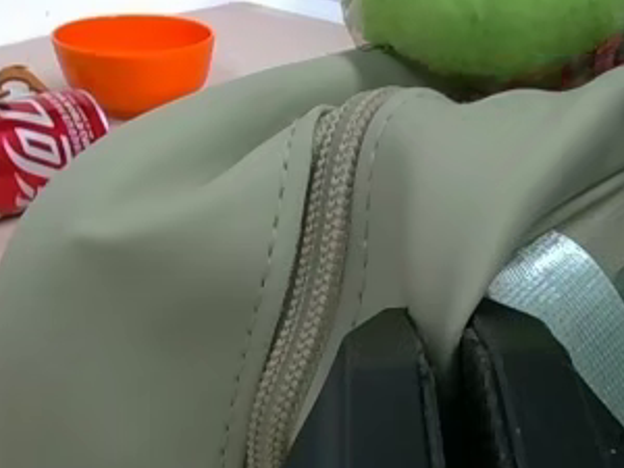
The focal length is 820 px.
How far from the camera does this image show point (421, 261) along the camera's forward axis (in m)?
0.103

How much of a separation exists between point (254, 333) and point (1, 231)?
333mm

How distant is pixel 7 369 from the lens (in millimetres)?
134

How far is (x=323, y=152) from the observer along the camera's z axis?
4.65 inches

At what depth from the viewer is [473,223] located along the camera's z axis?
0.332ft

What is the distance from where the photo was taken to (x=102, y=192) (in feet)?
0.432

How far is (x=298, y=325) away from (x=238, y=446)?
0.067 ft

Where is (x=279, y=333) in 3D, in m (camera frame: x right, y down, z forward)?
(-0.004, 0.014, 0.114)

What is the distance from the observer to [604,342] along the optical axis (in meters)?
0.114

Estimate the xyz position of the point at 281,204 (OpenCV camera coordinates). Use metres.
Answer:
(-0.004, -0.004, 0.116)

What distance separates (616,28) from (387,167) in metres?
0.068

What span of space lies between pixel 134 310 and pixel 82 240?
0.53 inches

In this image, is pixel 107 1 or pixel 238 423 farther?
pixel 107 1

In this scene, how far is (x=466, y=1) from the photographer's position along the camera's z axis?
149mm

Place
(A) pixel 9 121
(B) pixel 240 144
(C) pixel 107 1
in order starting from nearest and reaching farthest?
(B) pixel 240 144 → (A) pixel 9 121 → (C) pixel 107 1

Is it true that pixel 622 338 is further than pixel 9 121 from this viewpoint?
No

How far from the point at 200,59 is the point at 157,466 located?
1.563 ft

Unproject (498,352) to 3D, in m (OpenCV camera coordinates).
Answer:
(0.019, 0.012, 0.081)

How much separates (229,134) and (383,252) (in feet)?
0.144

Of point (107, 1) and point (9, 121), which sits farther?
point (107, 1)

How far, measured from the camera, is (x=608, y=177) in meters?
0.130

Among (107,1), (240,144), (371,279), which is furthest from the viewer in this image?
(107,1)

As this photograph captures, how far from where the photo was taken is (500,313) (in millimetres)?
94
